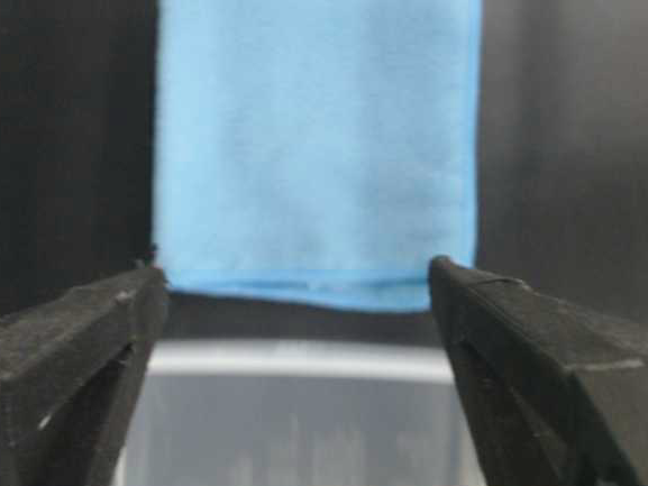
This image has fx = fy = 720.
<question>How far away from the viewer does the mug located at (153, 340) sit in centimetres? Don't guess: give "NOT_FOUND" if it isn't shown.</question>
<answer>NOT_FOUND</answer>
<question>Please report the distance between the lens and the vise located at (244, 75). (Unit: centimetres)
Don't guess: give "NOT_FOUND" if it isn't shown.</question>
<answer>NOT_FOUND</answer>
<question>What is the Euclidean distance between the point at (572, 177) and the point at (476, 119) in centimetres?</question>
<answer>5.4 centimeters</answer>
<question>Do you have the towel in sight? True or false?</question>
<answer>True.</answer>
